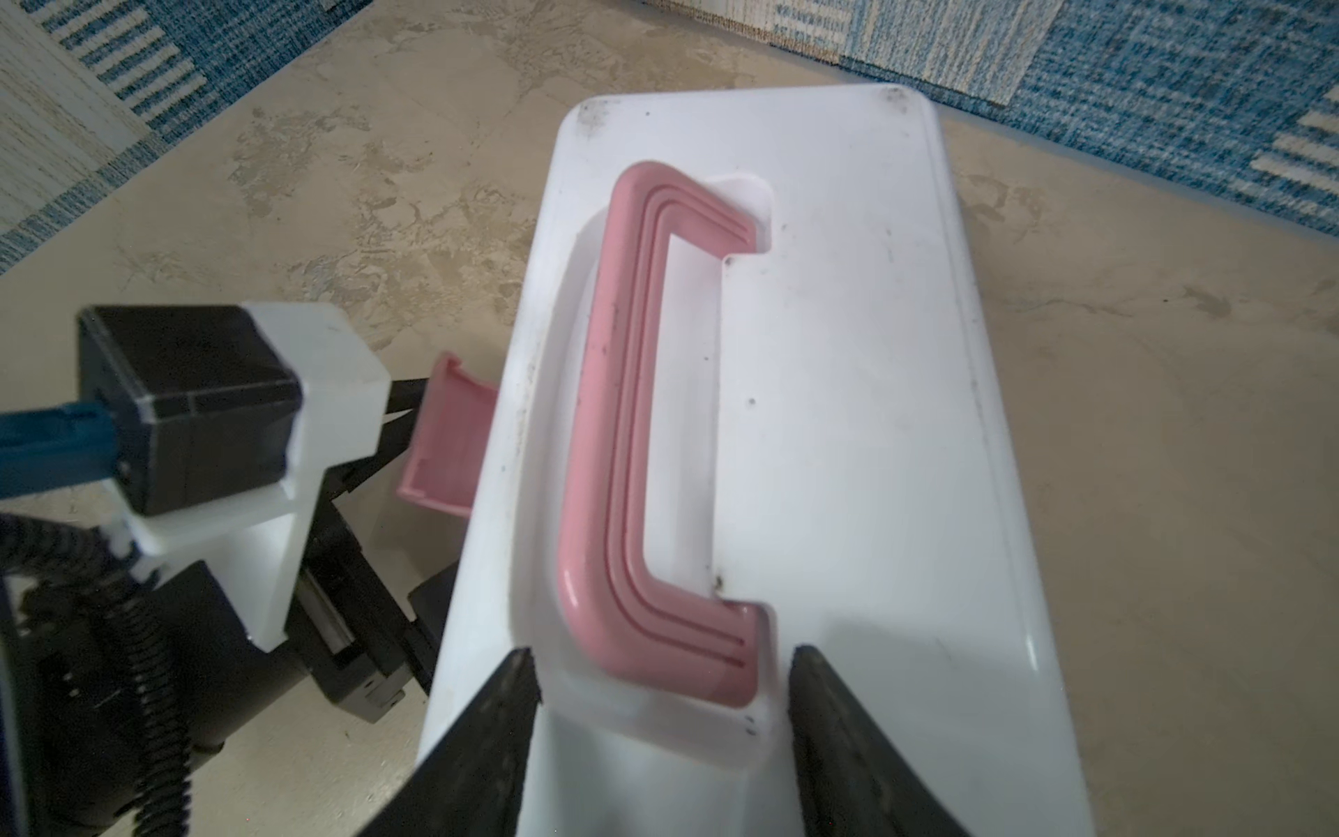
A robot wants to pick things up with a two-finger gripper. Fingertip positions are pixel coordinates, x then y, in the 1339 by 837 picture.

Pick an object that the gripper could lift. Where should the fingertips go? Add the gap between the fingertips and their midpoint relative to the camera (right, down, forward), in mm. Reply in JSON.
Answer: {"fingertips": [[559, 389], [704, 394]], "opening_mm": 39, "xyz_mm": [-8, -5, 125]}

